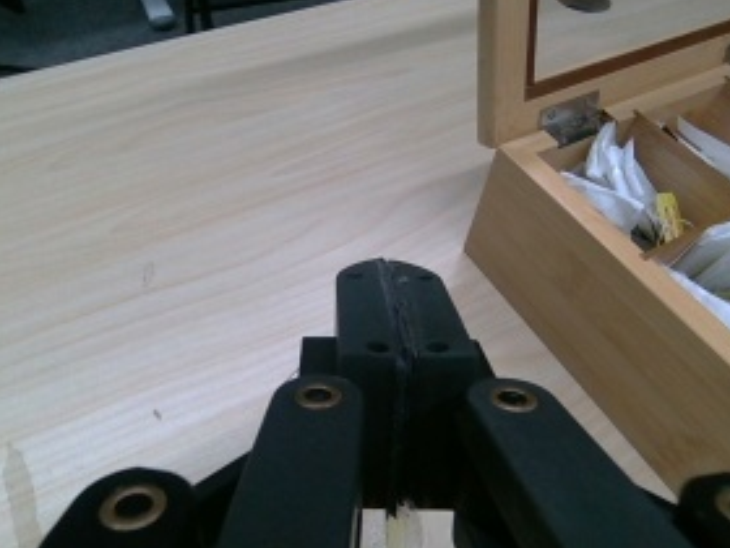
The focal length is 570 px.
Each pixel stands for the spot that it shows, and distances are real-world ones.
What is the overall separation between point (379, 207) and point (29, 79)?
277 millimetres

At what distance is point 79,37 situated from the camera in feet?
5.228

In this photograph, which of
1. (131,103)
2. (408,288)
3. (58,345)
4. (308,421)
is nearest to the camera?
(308,421)

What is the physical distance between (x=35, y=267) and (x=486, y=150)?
11.16 inches

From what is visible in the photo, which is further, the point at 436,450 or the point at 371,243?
the point at 371,243

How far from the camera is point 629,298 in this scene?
0.230m

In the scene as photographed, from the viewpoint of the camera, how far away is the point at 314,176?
0.355 meters

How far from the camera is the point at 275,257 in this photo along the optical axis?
0.311 meters

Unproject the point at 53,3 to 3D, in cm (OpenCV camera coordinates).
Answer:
(-96.7, -83.8, 170.8)

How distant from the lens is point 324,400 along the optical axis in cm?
7.5

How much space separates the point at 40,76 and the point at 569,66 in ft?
1.185

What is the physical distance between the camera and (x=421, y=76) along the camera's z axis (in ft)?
1.414

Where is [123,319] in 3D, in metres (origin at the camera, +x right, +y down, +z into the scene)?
(-0.122, 0.023, 0.280)

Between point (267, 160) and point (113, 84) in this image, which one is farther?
point (113, 84)

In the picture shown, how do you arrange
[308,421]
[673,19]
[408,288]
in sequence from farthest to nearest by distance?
1. [673,19]
2. [408,288]
3. [308,421]

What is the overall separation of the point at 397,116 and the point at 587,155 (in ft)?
0.519

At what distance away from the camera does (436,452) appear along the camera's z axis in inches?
3.34

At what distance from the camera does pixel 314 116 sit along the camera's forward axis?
39.2cm

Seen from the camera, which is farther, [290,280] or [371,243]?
[371,243]

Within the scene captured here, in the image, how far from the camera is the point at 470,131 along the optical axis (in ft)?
1.287

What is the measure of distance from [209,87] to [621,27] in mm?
267

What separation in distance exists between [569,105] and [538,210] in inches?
2.39

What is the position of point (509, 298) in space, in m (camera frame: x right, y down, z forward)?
(0.075, 0.013, 0.300)
